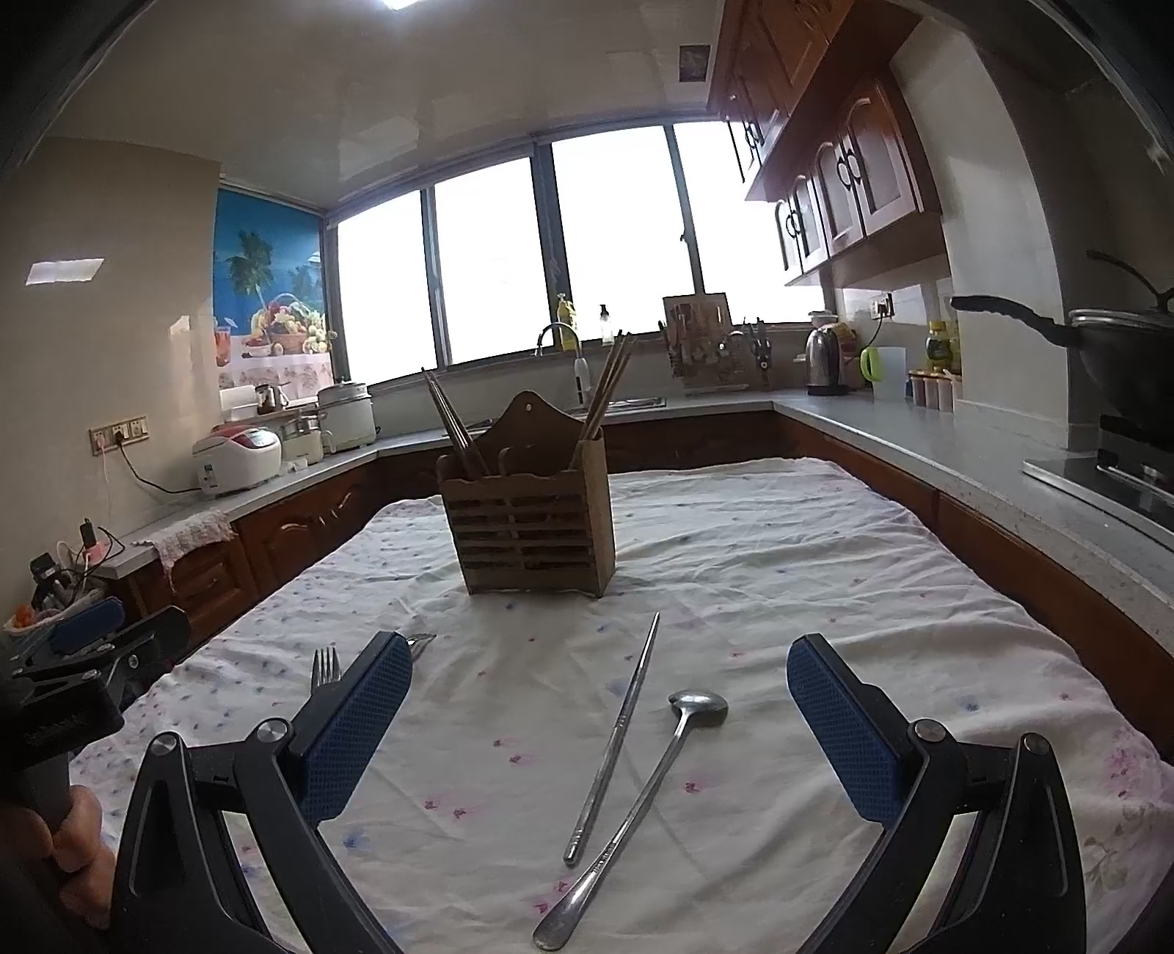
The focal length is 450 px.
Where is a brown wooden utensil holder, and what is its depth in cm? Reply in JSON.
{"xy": [532, 525], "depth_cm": 40.1}
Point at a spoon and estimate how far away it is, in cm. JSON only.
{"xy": [695, 707], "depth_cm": 23.8}
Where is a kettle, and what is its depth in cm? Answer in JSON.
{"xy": [825, 379], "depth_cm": 132.5}
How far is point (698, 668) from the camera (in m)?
0.282
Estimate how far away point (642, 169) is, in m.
1.797
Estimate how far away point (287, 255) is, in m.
1.728
